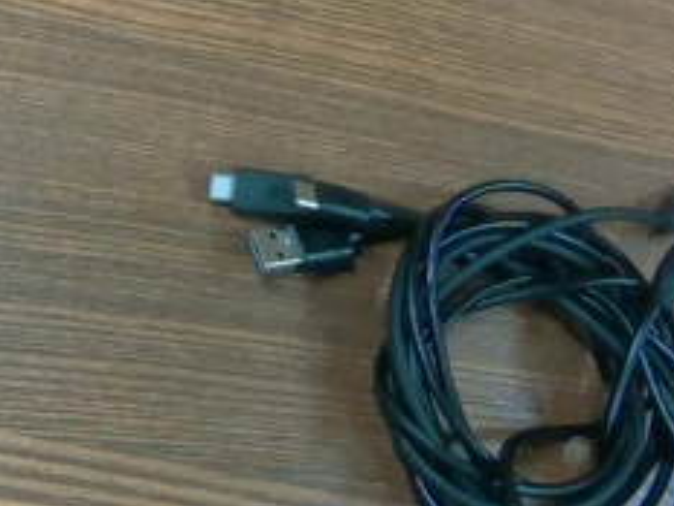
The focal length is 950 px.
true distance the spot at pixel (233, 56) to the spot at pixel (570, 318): 127 millimeters.
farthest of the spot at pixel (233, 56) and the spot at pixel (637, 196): The spot at pixel (637, 196).
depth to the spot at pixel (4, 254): 233 millimeters.
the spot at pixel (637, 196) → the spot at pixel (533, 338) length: 68 millimeters.
